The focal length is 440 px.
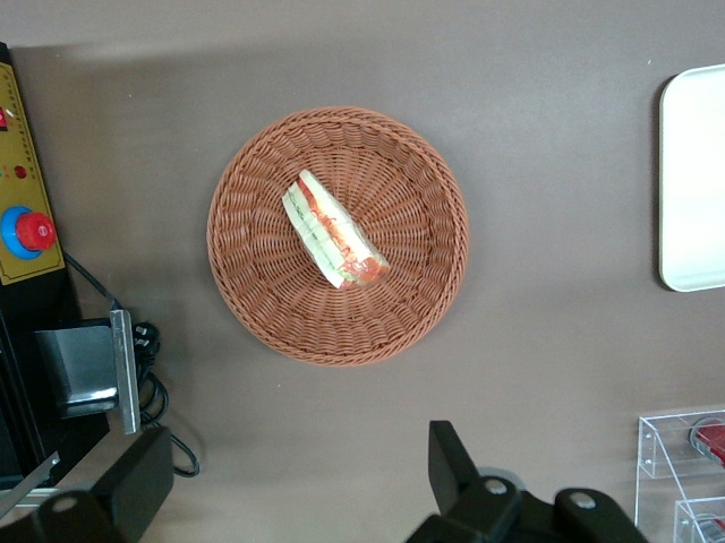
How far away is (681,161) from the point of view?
0.528m

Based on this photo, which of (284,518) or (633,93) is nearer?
(633,93)

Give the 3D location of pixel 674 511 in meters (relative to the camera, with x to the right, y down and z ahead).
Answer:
(0.451, 0.343, 0.639)

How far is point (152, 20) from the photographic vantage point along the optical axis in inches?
19.35

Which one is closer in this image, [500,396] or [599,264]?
[599,264]

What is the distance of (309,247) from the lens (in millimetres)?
451

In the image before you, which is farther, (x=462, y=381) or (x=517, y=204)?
(x=462, y=381)

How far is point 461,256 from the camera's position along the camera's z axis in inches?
19.50

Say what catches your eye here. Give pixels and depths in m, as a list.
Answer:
- basket (397, 283): 0.547 m
- sandwich (333, 231): 0.441 m

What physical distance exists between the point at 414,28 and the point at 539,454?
0.578m

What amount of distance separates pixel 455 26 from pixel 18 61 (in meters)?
0.499

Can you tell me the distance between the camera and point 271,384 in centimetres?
59.1

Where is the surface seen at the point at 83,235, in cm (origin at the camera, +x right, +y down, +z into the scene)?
(-35.2, -5.2, 54.4)

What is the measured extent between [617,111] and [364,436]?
0.523m

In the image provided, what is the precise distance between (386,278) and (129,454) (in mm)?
437

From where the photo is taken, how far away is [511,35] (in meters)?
0.497

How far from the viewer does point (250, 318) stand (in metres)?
0.515

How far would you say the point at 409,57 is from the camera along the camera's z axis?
1.644 ft
